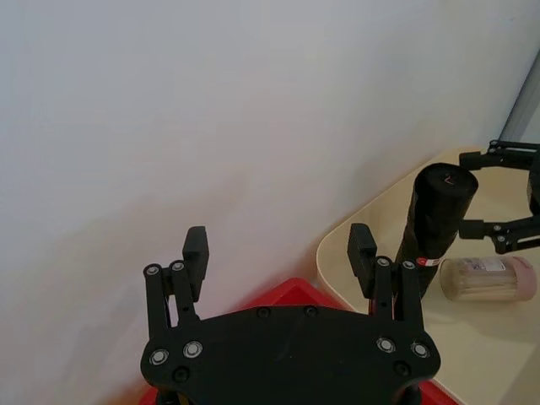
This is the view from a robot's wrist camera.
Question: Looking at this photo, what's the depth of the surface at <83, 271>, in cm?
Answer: Close to 19.3 cm.

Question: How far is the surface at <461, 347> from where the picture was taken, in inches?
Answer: Estimated at 13.4 in.

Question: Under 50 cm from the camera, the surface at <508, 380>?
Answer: Yes.

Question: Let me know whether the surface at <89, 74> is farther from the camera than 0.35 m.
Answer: No.

